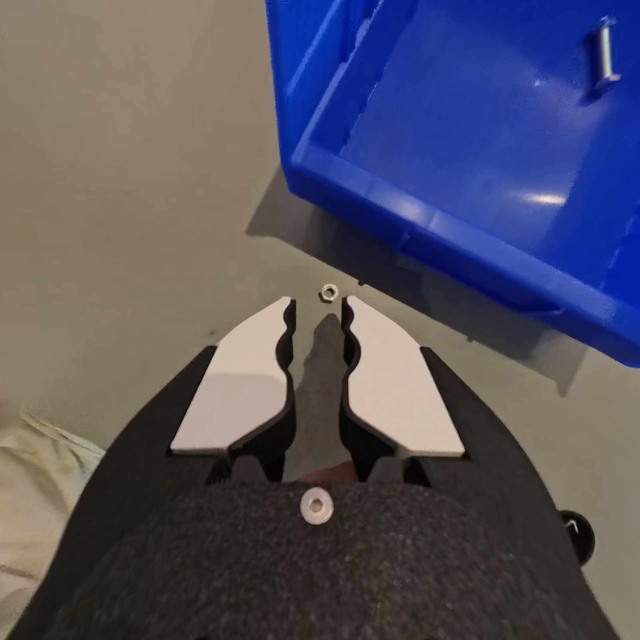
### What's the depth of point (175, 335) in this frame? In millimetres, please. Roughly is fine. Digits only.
163

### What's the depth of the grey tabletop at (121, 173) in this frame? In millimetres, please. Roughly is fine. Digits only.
166

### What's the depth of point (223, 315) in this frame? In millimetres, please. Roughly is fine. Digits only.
164

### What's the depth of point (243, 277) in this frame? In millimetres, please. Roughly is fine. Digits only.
166

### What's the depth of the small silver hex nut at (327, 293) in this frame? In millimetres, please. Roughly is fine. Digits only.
167

